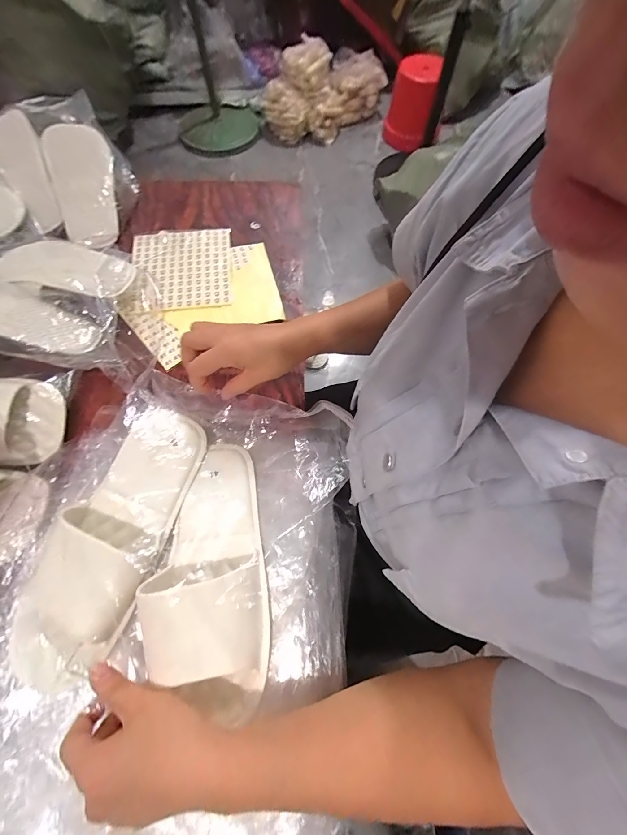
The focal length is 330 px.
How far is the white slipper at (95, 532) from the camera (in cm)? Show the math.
Edges: (169, 410), (34, 689)
Physical size across the line of sight ≈ 31.2 cm
Size in the image = √((169 − 34)² + (689 − 410)²) = 310 px
Distance = focal length × physical size ÷ size in the image = 330 × 31.2 ÷ 310 = 33.2 cm
